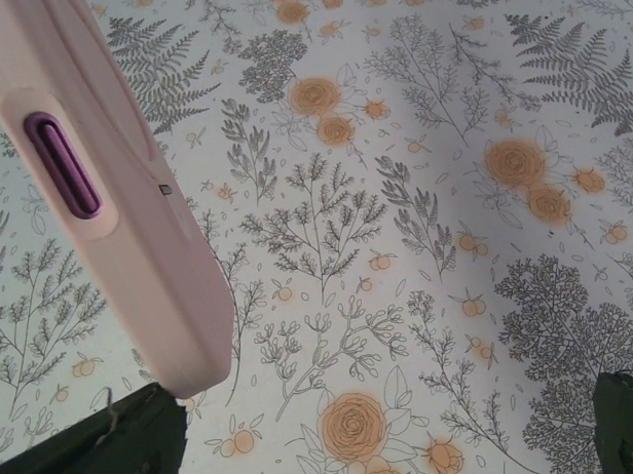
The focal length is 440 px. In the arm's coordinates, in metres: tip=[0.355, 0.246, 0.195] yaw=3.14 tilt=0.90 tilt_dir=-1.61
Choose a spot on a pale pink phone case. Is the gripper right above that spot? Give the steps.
Pale pink phone case: pixel (27, 38)
Going straight down, the gripper lands at: (385, 442)
Offset right in the picture ≈ -0.061 m
Offset up in the picture ≈ 0.052 m
Picture right, in the arm's axes = (cos(yaw), sin(yaw)) = (cos(3.14), sin(3.14)) = (-1.000, 0.002)
Picture up, in the arm's axes = (-sin(yaw), cos(yaw)) = (-0.002, -1.000)
Move = offset right * picture right + offset up * picture up = -0.061 * (-1.000, 0.002) + 0.052 * (-0.002, -1.000) = (0.061, -0.052) m
Goal = tip + move = (0.355, 0.246) + (0.061, -0.052) = (0.416, 0.194) m
Length of the move = sqrt(0.061^2 + (-0.052)^2) = 0.080 m
Lined up (within 0.02 m)? 0.080 >= 0.02, so no
